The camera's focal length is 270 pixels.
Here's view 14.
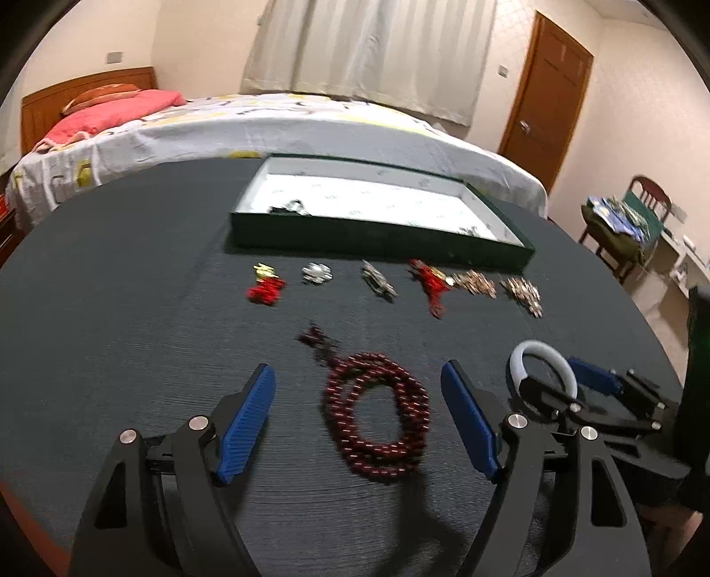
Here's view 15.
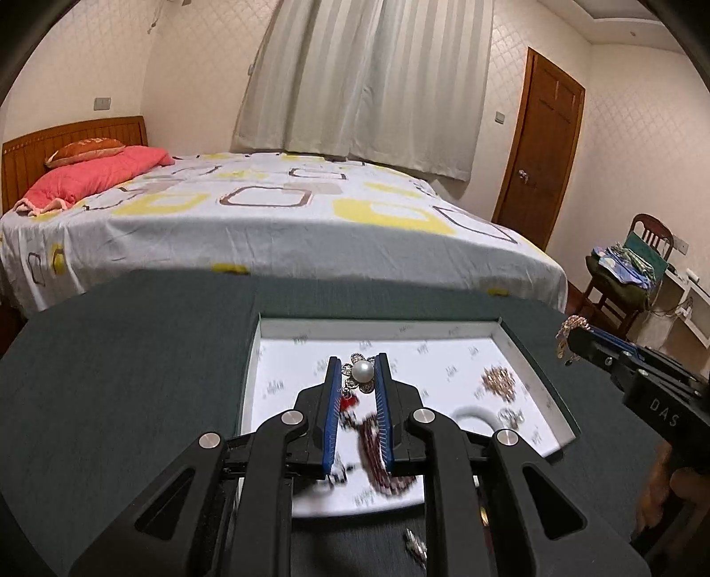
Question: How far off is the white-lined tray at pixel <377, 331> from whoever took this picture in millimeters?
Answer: 324 millimeters

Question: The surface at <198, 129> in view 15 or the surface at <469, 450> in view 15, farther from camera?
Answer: the surface at <198, 129> in view 15

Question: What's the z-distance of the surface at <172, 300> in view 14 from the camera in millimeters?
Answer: 169 millimeters

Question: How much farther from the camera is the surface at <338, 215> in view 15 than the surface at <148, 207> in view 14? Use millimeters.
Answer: 248 millimeters

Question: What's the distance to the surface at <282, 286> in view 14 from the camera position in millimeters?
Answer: 197 millimeters

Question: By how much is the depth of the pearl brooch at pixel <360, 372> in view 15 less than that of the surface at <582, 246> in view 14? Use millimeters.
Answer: 363 millimeters

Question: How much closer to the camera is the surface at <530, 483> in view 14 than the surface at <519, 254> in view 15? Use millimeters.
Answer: 501 millimeters

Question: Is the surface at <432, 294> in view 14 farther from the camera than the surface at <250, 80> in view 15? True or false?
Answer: false

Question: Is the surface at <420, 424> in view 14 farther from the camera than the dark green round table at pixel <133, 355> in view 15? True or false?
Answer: false

